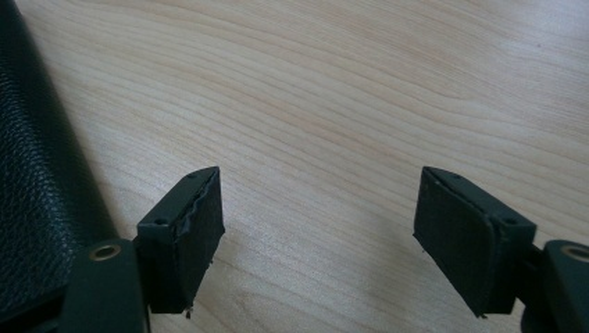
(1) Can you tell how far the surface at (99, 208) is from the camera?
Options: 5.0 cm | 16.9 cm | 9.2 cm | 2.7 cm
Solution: 9.2 cm
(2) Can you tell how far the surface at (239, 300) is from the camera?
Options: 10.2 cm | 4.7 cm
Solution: 10.2 cm
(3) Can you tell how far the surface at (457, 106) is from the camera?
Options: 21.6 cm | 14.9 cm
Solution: 14.9 cm
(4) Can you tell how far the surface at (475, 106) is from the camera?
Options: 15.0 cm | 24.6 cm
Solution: 15.0 cm
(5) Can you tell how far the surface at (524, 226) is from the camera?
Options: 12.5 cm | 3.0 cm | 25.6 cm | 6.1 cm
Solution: 6.1 cm
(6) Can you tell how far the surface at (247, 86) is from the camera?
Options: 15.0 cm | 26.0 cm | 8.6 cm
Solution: 15.0 cm
